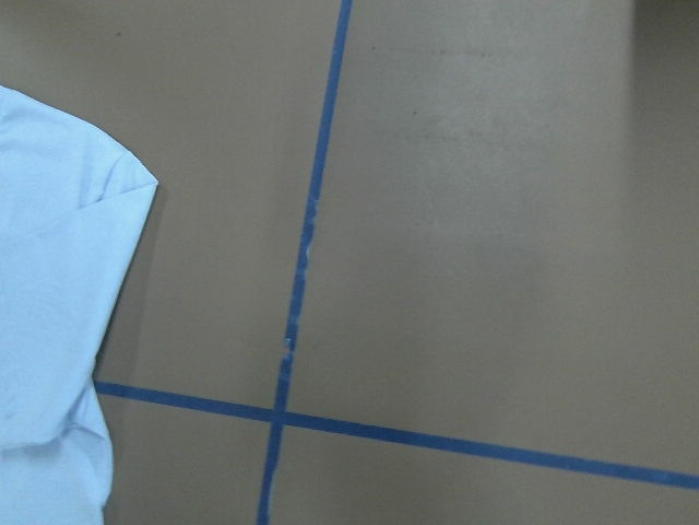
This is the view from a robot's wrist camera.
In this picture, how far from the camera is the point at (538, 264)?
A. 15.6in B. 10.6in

A. 15.6in

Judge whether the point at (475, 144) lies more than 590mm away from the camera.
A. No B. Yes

A. No

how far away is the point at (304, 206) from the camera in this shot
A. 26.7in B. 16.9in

B. 16.9in

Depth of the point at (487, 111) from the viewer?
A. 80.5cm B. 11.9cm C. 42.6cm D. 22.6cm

C. 42.6cm

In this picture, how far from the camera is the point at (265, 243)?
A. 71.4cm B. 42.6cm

B. 42.6cm

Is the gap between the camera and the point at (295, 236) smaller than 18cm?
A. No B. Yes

A. No

